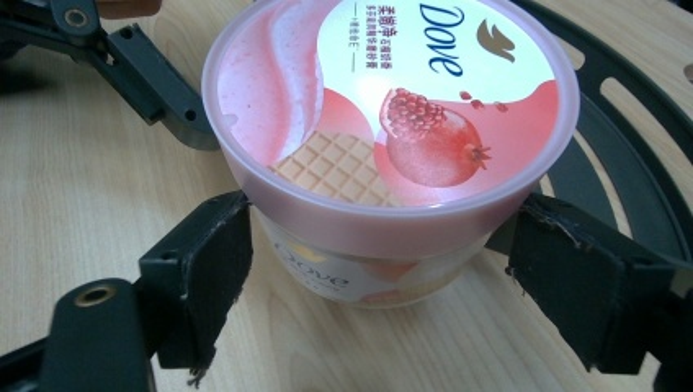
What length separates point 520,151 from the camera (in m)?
0.070

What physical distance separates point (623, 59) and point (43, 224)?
36.5 centimetres

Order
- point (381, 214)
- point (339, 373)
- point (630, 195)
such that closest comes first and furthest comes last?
1. point (381, 214)
2. point (339, 373)
3. point (630, 195)

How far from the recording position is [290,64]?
82 millimetres

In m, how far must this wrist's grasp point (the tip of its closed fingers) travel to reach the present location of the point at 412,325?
0.083

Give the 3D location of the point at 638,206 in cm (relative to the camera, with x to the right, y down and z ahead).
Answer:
(17.5, 0.7, 21.0)

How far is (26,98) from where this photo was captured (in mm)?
244

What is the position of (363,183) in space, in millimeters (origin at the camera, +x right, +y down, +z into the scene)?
(3, -2, 65)

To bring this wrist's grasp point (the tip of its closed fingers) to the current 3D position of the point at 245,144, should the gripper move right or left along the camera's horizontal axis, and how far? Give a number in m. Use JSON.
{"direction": "left", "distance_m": 0.029}

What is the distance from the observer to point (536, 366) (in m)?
0.161

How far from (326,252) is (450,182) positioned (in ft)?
0.095

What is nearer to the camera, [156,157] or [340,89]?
[340,89]

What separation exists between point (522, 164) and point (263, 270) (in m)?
0.143

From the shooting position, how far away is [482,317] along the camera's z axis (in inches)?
6.80

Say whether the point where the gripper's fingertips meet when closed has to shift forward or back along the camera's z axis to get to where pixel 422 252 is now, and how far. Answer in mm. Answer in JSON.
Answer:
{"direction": "back", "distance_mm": 42}

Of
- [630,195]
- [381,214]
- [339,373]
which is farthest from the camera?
[630,195]

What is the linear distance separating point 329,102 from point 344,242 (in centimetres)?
3.0

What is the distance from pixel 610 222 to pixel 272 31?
0.703 feet

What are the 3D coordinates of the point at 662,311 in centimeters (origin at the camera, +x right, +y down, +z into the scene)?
(5.4, 2.0, 6.1)

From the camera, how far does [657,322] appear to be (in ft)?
0.199

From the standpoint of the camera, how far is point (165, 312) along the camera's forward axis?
62mm

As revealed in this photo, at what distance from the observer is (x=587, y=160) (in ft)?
0.757

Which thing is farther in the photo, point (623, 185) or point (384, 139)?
point (623, 185)

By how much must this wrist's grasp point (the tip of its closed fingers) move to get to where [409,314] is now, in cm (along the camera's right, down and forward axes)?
(2.2, 5.1, 6.0)

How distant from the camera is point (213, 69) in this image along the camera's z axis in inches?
3.17

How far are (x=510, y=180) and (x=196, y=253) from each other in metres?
0.059
